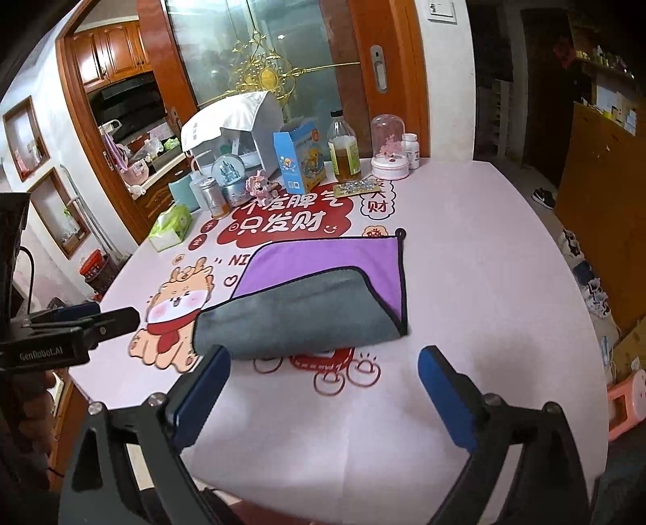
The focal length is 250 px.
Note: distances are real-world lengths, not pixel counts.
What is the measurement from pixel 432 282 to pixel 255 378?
11.85 inches

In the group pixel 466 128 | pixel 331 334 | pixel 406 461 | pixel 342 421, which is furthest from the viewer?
pixel 466 128

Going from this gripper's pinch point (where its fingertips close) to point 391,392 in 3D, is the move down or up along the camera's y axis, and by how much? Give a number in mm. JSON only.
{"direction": "down", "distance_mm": 102}

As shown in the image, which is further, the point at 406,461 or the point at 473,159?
the point at 473,159

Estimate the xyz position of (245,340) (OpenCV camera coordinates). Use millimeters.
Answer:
(-112, 91, 334)

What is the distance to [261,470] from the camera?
22.1cm

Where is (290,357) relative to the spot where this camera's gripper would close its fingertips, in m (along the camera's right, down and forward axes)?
(-0.047, 0.074, 0.195)

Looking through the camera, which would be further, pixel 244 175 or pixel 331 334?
pixel 244 175

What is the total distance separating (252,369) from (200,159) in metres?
0.654

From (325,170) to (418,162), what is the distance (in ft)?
0.907

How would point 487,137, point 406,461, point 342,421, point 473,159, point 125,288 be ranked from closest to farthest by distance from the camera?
point 406,461, point 342,421, point 125,288, point 473,159, point 487,137

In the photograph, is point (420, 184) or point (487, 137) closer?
point (420, 184)

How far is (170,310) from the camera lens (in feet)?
1.413

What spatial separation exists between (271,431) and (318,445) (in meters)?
0.062

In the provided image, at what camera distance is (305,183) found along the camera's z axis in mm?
610

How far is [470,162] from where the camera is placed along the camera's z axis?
0.636 m

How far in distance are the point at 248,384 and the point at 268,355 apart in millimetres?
50

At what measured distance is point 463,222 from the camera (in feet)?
1.461

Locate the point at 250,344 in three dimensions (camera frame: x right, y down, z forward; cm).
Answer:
(-10.3, 9.4, 32.8)

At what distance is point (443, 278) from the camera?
0.363 m

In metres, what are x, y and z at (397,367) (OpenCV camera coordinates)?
(0.092, 0.113, 0.285)

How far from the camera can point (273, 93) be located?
64.0 centimetres

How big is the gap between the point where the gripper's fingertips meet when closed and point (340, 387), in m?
0.184

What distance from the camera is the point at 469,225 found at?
43.6cm

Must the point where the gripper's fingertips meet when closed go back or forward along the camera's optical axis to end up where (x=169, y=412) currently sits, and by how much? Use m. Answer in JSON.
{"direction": "back", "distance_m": 0.062}

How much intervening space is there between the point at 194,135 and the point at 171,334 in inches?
23.87

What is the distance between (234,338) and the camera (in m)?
0.338
